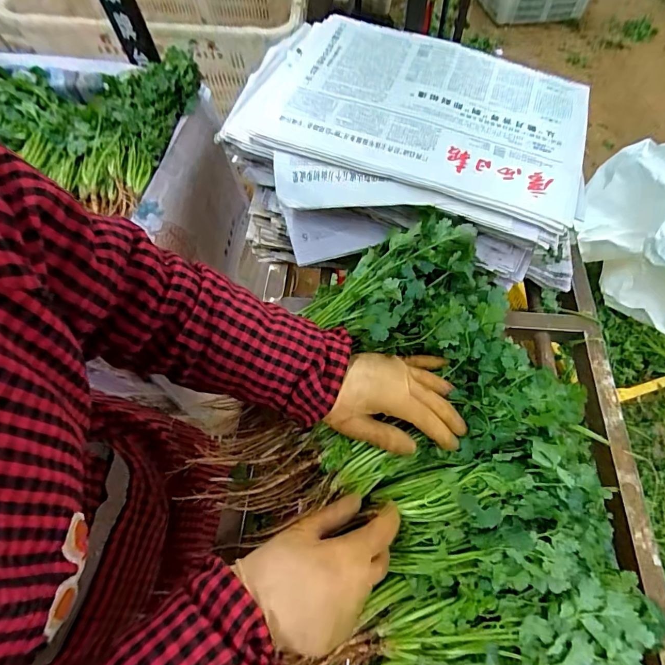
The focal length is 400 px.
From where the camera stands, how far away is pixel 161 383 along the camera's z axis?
0.758m

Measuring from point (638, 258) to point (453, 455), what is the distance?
3.192 ft

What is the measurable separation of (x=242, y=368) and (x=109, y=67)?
2.246 ft

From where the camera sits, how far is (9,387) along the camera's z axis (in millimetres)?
236

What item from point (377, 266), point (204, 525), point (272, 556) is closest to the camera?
point (272, 556)

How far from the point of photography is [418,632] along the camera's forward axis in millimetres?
330

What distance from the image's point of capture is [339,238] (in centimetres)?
51.7

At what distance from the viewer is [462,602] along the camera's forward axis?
33.1 centimetres

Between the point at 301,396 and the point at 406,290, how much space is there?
149 mm

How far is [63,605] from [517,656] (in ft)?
1.075

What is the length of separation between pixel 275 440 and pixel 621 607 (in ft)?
1.160

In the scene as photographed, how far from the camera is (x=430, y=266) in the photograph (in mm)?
424

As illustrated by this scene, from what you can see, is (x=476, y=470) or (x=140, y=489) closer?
(x=476, y=470)

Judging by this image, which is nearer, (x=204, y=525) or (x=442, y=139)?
(x=442, y=139)

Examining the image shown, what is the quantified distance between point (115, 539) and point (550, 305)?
57.1 cm

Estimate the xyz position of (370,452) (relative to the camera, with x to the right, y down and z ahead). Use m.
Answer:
(0.040, 0.115, 0.384)

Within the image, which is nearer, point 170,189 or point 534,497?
point 534,497

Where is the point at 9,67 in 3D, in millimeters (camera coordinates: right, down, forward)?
(-520, -435, 751)

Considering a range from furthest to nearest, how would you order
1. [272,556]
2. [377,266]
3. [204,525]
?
[204,525] → [377,266] → [272,556]

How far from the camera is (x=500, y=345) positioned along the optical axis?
1.355 feet

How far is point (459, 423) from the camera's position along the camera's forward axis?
378 mm

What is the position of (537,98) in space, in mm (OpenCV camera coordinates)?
(282, -320, 517)

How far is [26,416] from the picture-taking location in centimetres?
24.7
